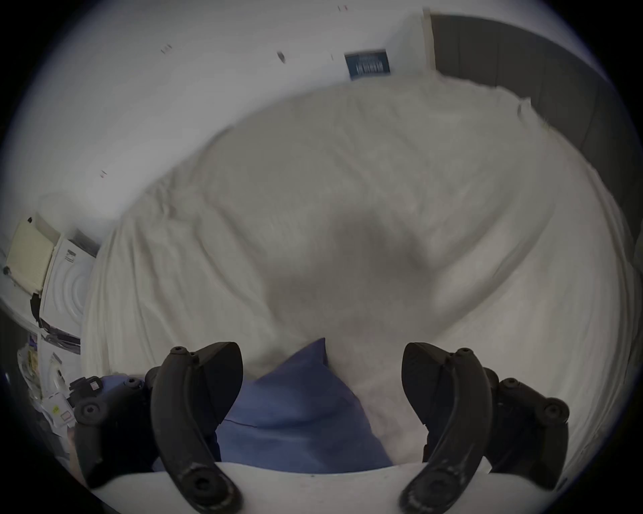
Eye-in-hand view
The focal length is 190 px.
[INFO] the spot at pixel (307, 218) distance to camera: 19.6 cm
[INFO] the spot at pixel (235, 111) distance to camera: 53.2 cm
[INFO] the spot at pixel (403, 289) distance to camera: 14.0 cm
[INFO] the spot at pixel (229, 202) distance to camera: 24.8 cm
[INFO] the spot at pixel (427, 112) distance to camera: 24.6 cm
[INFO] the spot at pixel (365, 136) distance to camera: 24.5 cm
